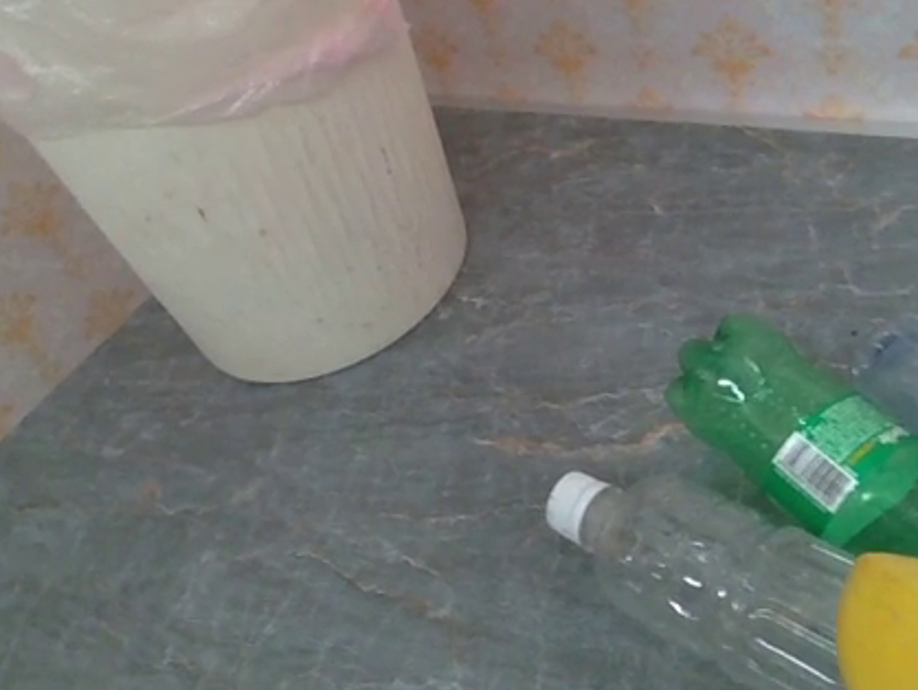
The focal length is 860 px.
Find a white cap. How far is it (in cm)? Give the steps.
Pixel: (576, 488)
Endpoints: (558, 532), (586, 475)
Span in the image = √((586 − 558)² + (532 − 475)²) = 64 px
Actual span ≈ 2.9 cm
Depth = focal length × actual span / span in the image = 860 × 2.9 / 64 = 39.0 cm
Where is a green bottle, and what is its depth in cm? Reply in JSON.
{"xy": [868, 486], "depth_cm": 33.3}
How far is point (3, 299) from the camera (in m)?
0.707
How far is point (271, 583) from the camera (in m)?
0.461
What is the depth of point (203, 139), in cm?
44.4
